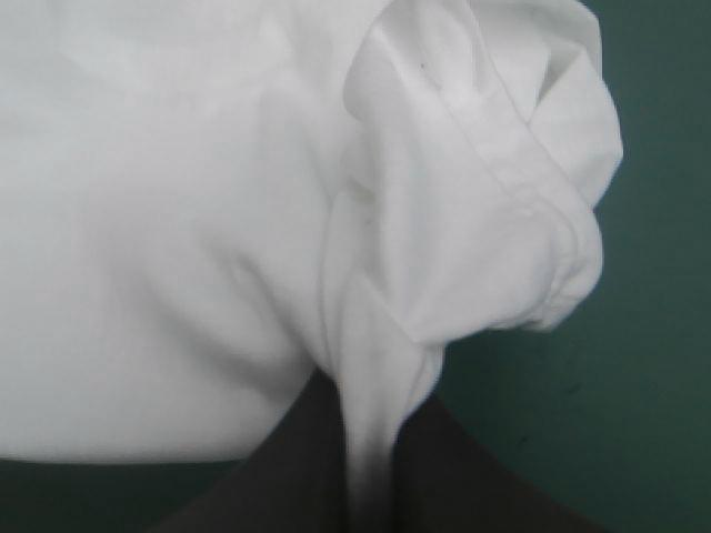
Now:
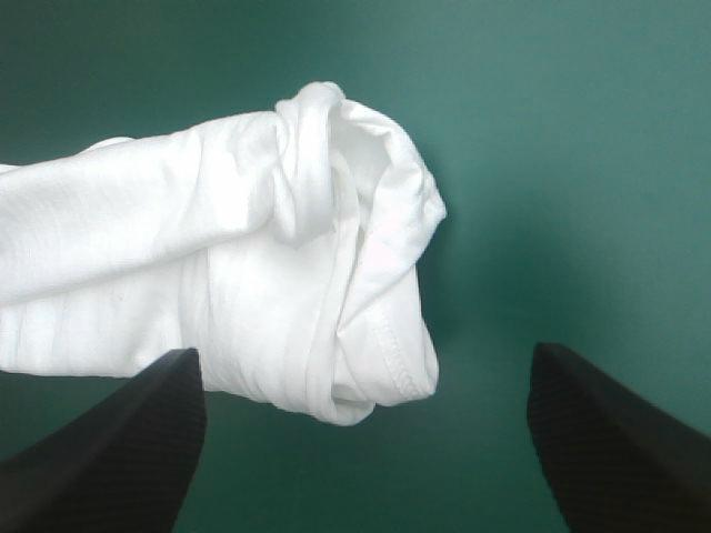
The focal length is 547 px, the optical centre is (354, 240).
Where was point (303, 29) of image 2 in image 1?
out of view
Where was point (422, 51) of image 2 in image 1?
out of view
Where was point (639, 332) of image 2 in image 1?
out of view
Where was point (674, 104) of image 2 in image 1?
out of view
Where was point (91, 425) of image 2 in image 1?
on the gripper
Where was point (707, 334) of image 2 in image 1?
out of view
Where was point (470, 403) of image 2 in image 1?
[636, 180]
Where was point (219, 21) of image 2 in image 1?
out of view
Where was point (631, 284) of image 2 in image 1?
out of view
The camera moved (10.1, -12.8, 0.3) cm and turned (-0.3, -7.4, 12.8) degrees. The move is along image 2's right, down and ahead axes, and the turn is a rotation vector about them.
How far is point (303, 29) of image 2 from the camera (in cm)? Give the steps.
Match in image 1: out of view, so can't triangulate
Estimated depth: about 25.1 cm
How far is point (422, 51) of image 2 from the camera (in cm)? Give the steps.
Match in image 1: out of view, so can't triangulate
Estimated depth: about 23.6 cm
